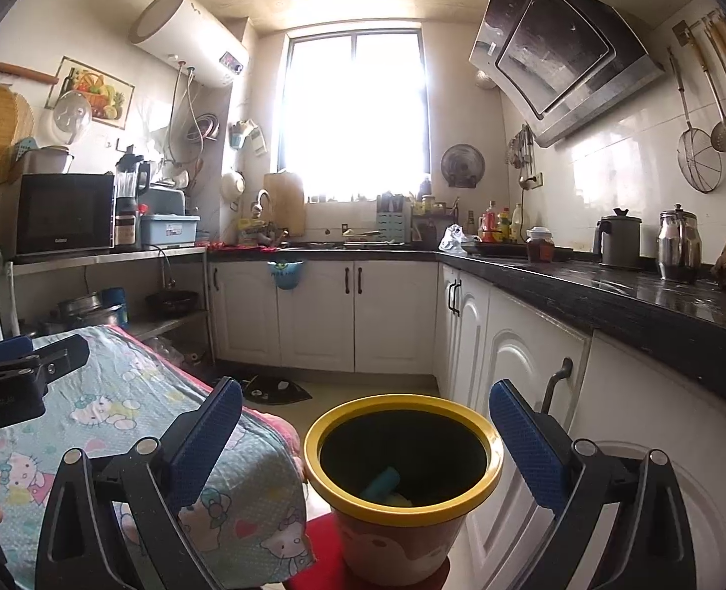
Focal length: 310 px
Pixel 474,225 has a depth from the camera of 1.87 meters.
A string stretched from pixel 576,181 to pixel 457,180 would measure 0.97 meters.
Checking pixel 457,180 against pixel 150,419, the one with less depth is pixel 150,419.
